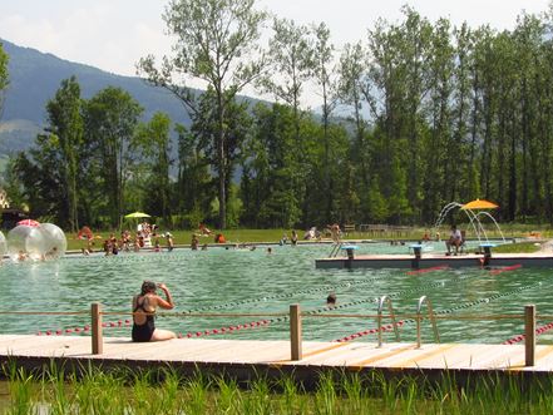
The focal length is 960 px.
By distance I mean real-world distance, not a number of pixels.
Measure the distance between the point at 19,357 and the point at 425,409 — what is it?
19.2 feet

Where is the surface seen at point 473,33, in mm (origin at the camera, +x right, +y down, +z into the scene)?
(13908, -12319, 67823)

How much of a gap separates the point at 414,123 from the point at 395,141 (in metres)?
2.13

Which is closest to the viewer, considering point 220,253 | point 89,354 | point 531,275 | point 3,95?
point 89,354

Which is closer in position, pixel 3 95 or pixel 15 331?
pixel 15 331

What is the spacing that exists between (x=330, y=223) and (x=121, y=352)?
59.5m

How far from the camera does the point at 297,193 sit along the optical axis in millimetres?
75587

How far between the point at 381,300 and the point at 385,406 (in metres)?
2.89

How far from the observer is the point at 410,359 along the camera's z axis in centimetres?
1120

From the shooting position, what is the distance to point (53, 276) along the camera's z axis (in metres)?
32.0

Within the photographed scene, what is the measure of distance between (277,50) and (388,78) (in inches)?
323

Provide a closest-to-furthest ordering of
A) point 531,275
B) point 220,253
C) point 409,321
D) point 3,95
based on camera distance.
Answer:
point 409,321
point 531,275
point 220,253
point 3,95

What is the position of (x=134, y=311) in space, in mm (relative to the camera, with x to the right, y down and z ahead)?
(-1958, 1440, 13407)

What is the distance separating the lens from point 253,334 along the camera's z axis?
17340 millimetres

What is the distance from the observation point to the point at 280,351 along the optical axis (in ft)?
40.2

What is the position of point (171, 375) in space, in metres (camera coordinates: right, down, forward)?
(-1.25, 1.99, 11.46)

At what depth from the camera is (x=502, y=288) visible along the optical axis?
24591 mm

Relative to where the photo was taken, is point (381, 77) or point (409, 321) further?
point (381, 77)

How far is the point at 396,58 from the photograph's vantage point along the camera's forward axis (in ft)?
217

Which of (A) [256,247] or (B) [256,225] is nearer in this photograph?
(A) [256,247]

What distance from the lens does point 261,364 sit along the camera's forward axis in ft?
36.9

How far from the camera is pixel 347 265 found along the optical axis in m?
33.2

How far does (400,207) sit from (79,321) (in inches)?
1992
